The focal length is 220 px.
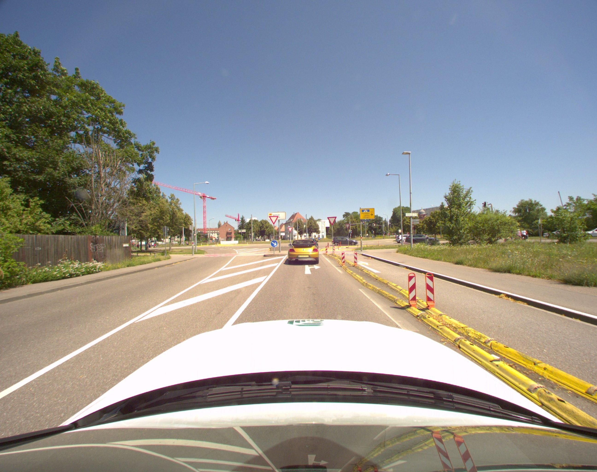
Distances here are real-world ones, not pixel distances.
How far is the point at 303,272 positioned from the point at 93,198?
1445 centimetres

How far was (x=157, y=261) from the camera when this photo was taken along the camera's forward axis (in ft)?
58.5

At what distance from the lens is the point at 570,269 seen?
19.8 feet

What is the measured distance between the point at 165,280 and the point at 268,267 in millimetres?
4595

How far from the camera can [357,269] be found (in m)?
10.7

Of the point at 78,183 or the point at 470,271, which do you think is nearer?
the point at 470,271

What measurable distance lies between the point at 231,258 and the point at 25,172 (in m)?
12.9

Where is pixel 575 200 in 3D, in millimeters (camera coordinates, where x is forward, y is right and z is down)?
(44705, 54511, -6672)

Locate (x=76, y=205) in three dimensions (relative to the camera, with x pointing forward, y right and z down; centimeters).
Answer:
(1463, -1485, -187)

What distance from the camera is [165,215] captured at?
109 ft

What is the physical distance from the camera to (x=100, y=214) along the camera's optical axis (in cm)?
1399

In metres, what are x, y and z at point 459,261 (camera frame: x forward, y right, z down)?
(10.39, 7.27, 1.21)

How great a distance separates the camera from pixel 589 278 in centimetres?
574

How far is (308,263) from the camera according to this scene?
13.1m

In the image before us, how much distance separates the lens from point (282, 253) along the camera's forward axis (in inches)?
852

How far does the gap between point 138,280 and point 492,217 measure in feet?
85.1

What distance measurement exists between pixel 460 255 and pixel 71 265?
743 inches

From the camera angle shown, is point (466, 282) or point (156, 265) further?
point (156, 265)

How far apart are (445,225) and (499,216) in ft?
14.5

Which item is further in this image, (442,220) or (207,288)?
(442,220)

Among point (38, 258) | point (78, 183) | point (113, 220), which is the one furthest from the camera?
point (113, 220)

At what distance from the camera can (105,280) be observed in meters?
10.2

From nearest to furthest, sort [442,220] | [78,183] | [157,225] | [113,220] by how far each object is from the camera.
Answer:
[78,183] → [113,220] → [442,220] → [157,225]
